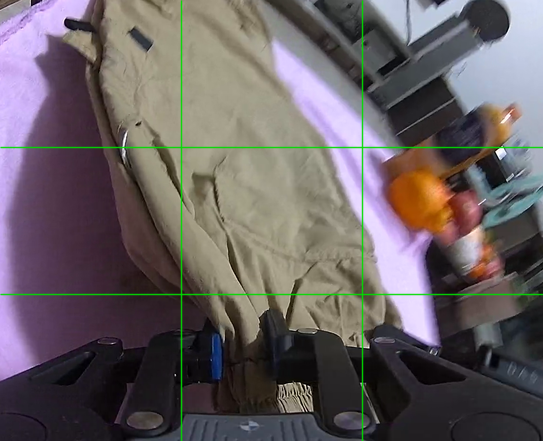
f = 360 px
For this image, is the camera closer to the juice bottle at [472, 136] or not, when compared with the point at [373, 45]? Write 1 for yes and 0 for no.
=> 1
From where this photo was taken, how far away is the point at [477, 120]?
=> Close to 54 centimeters.
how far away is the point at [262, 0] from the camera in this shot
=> The point at [262, 0] sits about 192 centimeters away.
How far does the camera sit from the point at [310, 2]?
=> Estimated at 191 centimeters.
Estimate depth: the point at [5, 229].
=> It's roughly 15 centimeters from the lens.
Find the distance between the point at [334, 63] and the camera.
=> About 227 centimeters.
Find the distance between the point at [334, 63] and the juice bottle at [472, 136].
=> I'd say 197 centimeters.
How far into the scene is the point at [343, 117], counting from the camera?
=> Its depth is about 62 centimeters.
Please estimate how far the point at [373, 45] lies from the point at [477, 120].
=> Around 195 centimeters, point to point.
